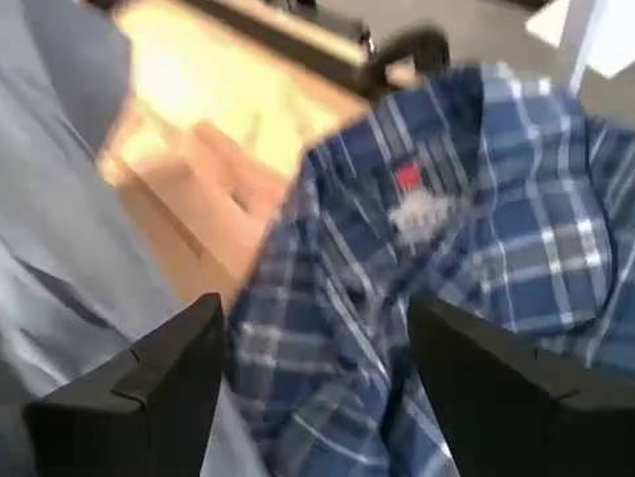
[INFO] the plaid collar at 483,199 depth: 25.0 centimetres
[INFO] farther from camera (pixel 323,109 vs pixel 622,269): pixel 323,109
[INFO] pixel 491,440 or pixel 560,134 nearer camera: pixel 491,440
[INFO] line length pixel 244,129 to the plaid collar at 483,199: 23.1 centimetres
